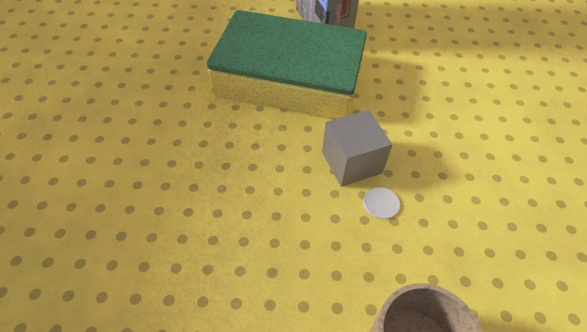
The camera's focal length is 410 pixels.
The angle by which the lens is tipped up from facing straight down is 36 degrees.
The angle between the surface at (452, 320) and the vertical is 2 degrees.
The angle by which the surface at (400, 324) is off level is 0 degrees.
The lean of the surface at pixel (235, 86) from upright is 0 degrees.
